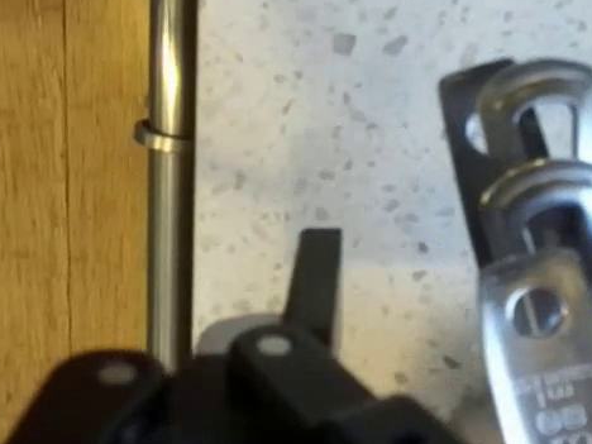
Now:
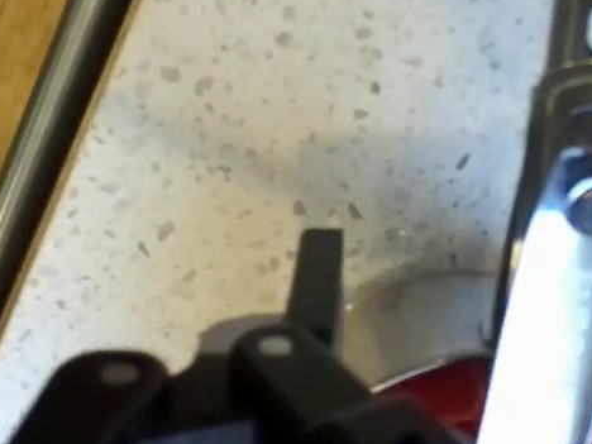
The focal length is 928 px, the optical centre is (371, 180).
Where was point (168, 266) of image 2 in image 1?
out of view
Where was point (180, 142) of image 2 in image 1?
hidden
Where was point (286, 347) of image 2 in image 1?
on the gripper
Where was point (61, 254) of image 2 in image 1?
out of view
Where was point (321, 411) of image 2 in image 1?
on the gripper
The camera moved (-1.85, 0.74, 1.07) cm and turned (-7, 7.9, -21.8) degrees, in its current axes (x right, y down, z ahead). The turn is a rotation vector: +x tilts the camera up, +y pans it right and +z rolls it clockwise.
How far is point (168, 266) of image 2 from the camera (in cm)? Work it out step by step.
Match in image 1: out of view, so can't triangulate
Depth: about 20.2 cm
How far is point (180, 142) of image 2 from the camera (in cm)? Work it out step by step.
Match in image 1: hidden, so can't triangulate
Depth: about 19.1 cm
